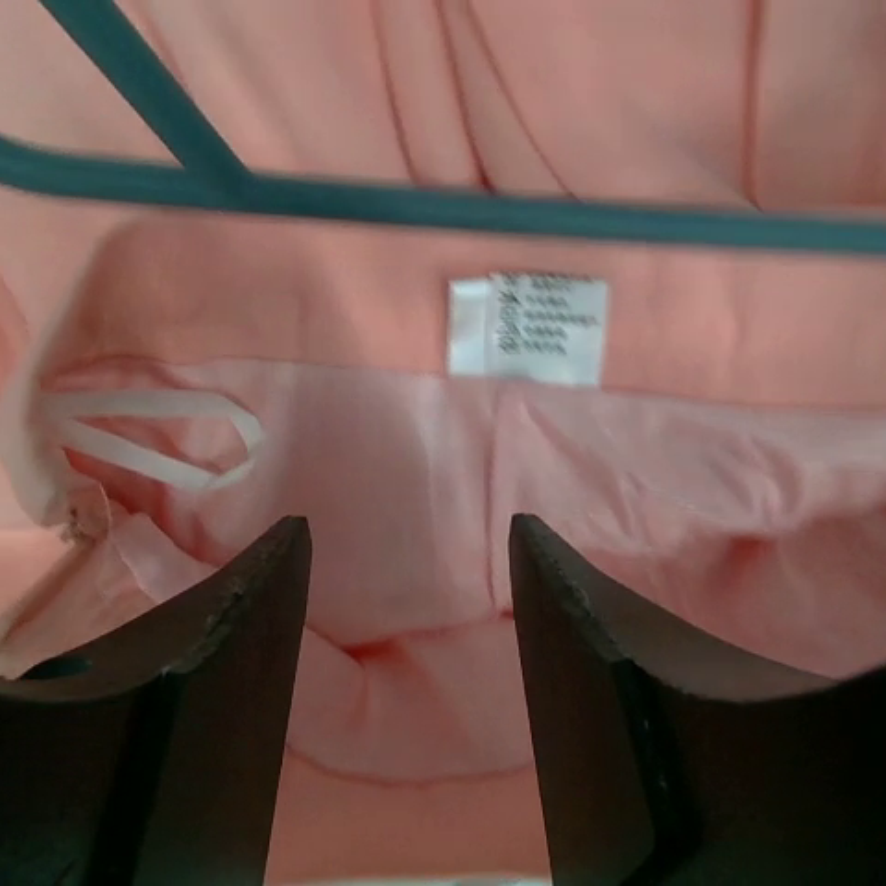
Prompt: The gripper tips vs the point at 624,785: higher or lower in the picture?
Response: In the picture, the gripper tips appear higher than the point at 624,785.

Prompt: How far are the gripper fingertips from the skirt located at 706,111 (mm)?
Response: Measured at the fingertips, my distance to the skirt located at 706,111 is 144 mm.

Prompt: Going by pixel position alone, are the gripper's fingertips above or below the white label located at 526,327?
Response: In the 2D image, the gripper's fingertips are below the white label located at 526,327.

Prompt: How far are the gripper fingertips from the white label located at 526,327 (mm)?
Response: Measured at the fingertips, my distance to the white label located at 526,327 is 83 mm.

